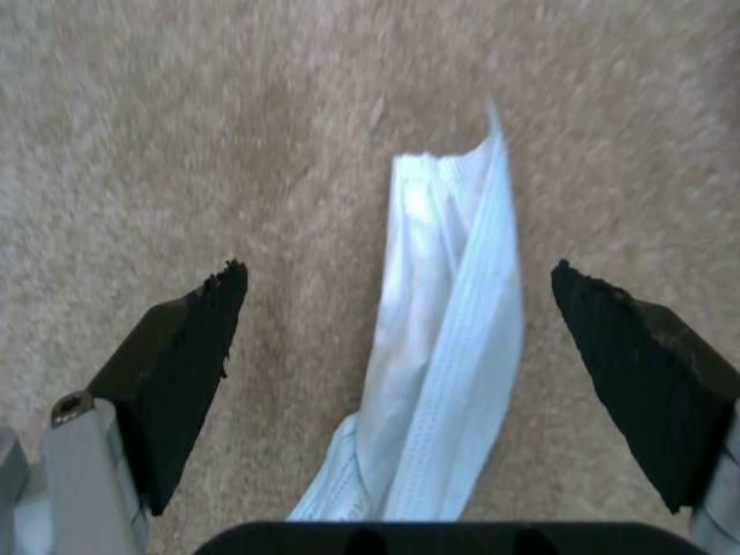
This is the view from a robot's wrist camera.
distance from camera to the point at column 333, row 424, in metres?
0.144
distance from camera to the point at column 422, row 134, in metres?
0.154
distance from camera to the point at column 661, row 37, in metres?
0.158
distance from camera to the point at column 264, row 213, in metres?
0.152
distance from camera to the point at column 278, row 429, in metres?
0.145
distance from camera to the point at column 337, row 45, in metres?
0.159
